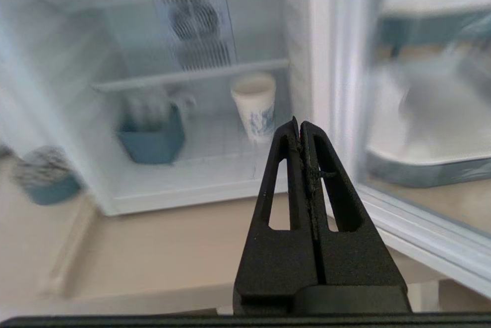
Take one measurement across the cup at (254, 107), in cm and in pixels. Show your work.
Actual size ≈ 6.3 cm
Edge pixels: (236, 107), (274, 107)
Apparent size = 274 − 236 = 38 px
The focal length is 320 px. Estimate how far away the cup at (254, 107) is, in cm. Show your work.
Depth = focal length × actual size ÷ apparent size = 320 × 6.3 ÷ 38 = 53.1 cm
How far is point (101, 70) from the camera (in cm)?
51.9
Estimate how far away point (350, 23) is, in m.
0.32
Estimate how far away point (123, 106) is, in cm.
54.5
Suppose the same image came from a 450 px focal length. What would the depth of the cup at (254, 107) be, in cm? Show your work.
Depth = focal length × actual size ÷ apparent size = 450 × 6.3 ÷ 38 = 74.6 cm
